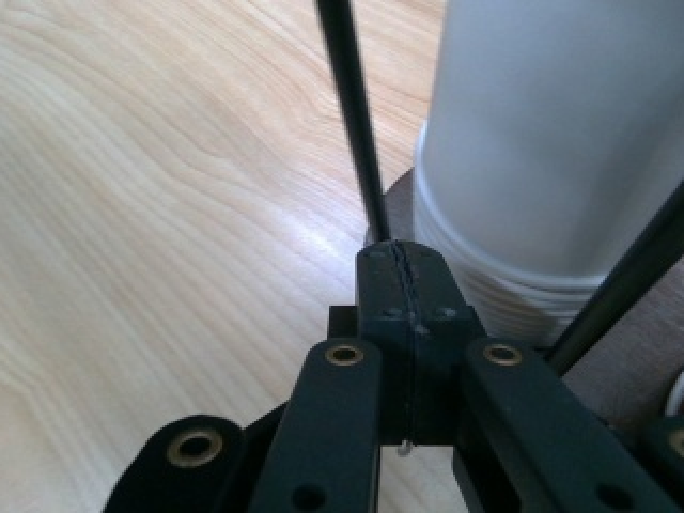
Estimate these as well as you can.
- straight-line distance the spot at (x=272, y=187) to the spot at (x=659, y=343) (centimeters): 15.4
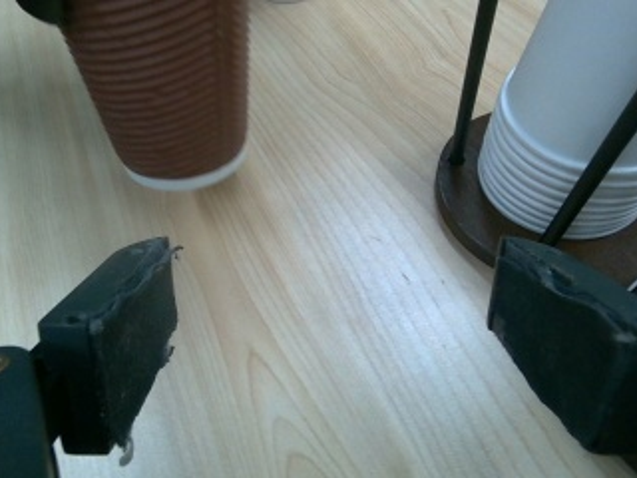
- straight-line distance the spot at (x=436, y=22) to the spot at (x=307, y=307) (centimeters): 23.5
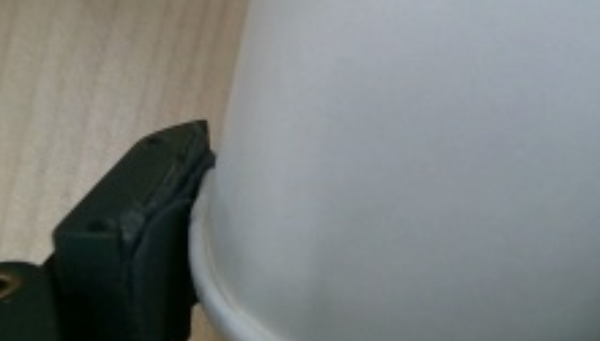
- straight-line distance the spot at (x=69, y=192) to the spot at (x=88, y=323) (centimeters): 7.6
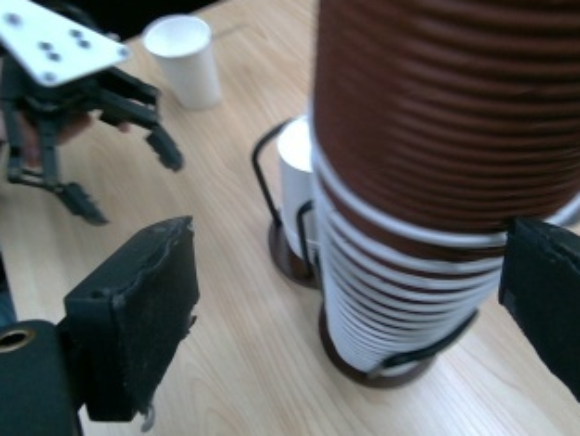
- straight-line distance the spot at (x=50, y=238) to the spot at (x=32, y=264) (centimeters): 3.2
